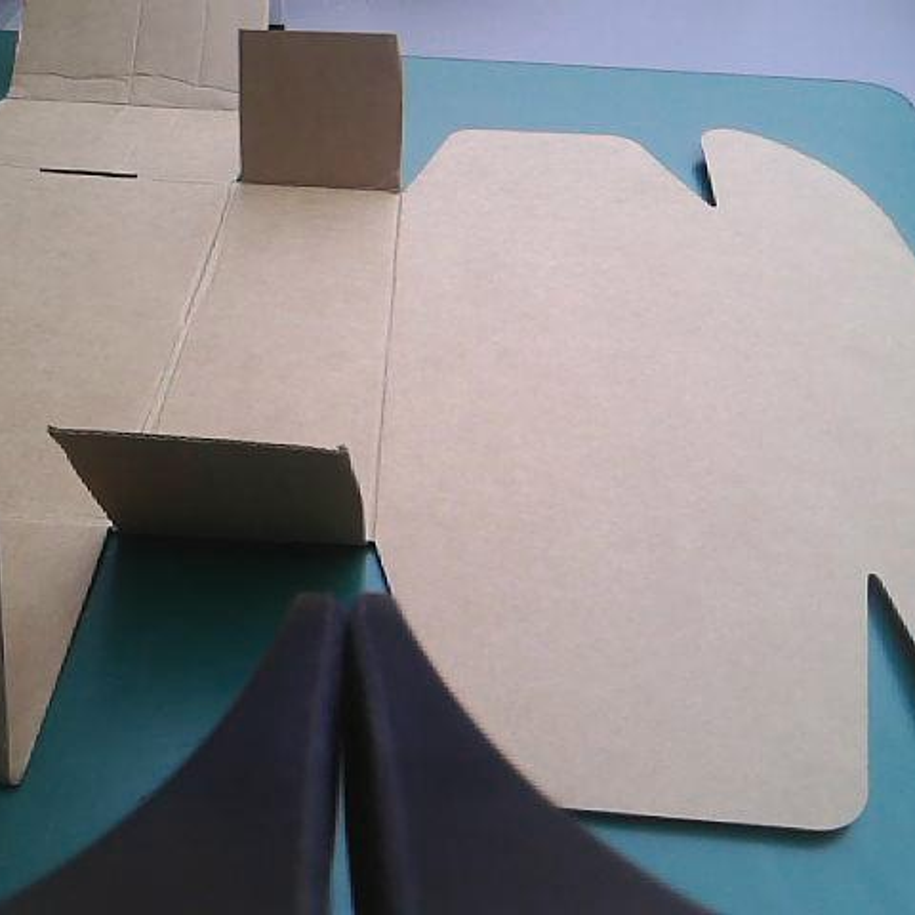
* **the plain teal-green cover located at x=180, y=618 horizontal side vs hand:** left
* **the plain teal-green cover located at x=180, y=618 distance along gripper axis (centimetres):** 17.5
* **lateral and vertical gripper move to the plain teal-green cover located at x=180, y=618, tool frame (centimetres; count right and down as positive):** -5.5, 10.7
